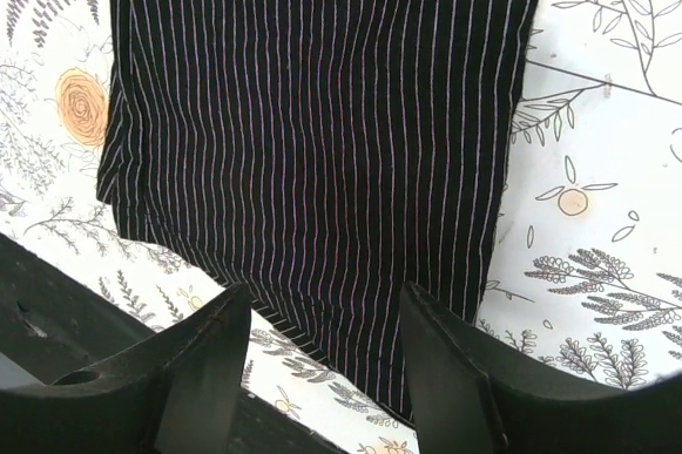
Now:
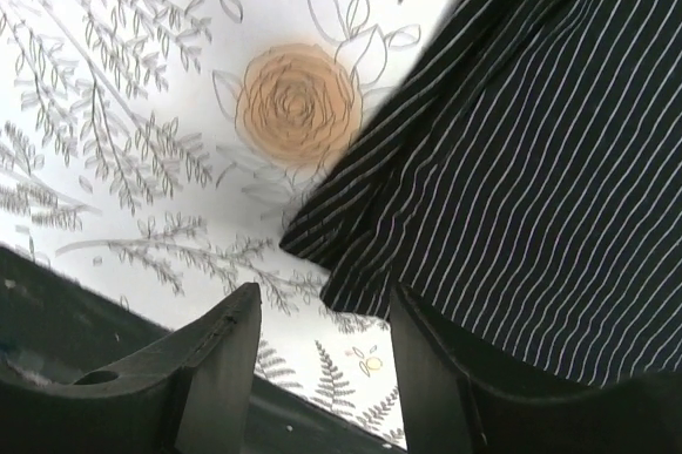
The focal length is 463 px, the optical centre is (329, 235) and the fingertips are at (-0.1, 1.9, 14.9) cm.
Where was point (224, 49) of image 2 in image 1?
[43, 84]
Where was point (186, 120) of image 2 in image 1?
[43, 132]
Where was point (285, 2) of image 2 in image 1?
[56, 47]
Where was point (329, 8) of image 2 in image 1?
[73, 43]
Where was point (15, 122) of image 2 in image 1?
out of view
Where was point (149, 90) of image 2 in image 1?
[25, 120]
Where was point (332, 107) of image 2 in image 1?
[96, 102]
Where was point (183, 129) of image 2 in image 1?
[44, 139]
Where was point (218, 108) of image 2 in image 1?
[53, 121]
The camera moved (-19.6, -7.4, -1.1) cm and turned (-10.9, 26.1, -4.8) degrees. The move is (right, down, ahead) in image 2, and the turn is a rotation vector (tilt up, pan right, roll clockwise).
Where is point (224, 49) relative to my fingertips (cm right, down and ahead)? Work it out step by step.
In image 1: (43, 84)
Lens distortion: small
Corrected for the turn = (43, 84) rotated by (10.9, -26.1, 4.8) degrees = (-460, -220)
Parallax in x = -460 - 224 = -684 px
Pixels from centre = -460 - 329 = -789 px
Depth = (focal length · move right - pixels from centre · move ahead) / parallax = (463 · (-19.6) - (-789) · (-1.1)) / (-684) = (-9074.8 - 867.9) / (-684) = -9942.7 / (-684) = 14.5 cm
Right of the camera = (x - centre x) · depth / focal length = (224 - 329) · 14.5 / 463 = -3.3 cm
Down from the camera = (y - centre y) · depth / focal length = (49 - 235) · 14.5 / 463 = -5.8 cm
Offset = (right, down, depth) - fingertips = (-3.3, -5.8, 14.5) - (-0.1, 1.9, 14.9) = (-3.2, -7.7, -0.4) cm
Between the fingers? no
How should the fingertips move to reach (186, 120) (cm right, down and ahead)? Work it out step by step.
In image 1: (43, 132)
Lens distortion: small
Corrected for the turn = (43, 132) rotated by (10.9, -26.1, 4.8) degrees = (-447, -124)
Parallax in x = -447 - 186 = -633 px
Pixels from centre = -447 - 329 = -776 px
Depth = (focal length · move right - pixels from centre · move ahead) / parallax = (463 · (-19.6) - (-776) · (-1.1)) / (-633) = (-9074.8 - 853.6) / (-633) = -9928.4 / (-633) = 15.7 cm
Right of the camera = (x - centre x) · depth / focal length = (186 - 329) · 15.7 / 463 = -4.8 cm
Down from the camera = (y - centre y) · depth / focal length = (120 - 235) · 15.7 / 463 = -3.9 cm
Offset = (right, down, depth) - fingertips = (-4.8, -3.9, 15.7) - (-0.1, 1.9, 14.9) = (-4.7, -5.8, 0.8) cm
Between the fingers? no
